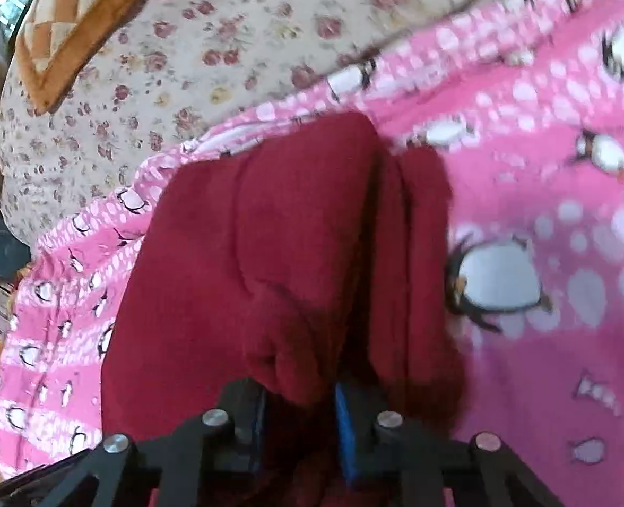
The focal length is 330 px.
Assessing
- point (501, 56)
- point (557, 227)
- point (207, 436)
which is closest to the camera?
point (207, 436)

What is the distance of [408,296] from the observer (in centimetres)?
12.6

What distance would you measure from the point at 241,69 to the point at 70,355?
1.466 ft

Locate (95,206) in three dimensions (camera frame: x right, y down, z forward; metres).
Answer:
(-0.344, -0.080, 0.436)

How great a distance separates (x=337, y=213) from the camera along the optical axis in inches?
5.31

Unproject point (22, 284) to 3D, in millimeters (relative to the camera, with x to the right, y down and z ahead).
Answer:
(-645, 58, 511)

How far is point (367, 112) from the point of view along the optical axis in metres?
0.269

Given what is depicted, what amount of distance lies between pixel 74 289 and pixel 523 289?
0.681 meters

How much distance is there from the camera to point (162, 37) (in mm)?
325

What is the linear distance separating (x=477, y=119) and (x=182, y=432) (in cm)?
25.0

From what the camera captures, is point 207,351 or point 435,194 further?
point 435,194

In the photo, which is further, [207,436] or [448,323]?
[448,323]

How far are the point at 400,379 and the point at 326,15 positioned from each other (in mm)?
313

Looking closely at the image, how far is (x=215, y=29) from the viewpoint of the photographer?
30.9 centimetres

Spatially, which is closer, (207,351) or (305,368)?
(305,368)

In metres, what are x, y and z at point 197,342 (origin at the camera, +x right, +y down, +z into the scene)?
(-0.054, 0.042, 0.143)

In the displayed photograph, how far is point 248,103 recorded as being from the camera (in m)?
0.305

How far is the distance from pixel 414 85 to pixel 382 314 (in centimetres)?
21.1

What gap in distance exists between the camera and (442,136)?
8.39 inches

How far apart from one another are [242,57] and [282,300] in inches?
11.98

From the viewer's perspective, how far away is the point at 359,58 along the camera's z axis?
25.4 cm

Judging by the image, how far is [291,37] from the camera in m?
0.274

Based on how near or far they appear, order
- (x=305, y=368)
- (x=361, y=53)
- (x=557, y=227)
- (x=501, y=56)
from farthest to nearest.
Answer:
(x=361, y=53) → (x=501, y=56) → (x=557, y=227) → (x=305, y=368)
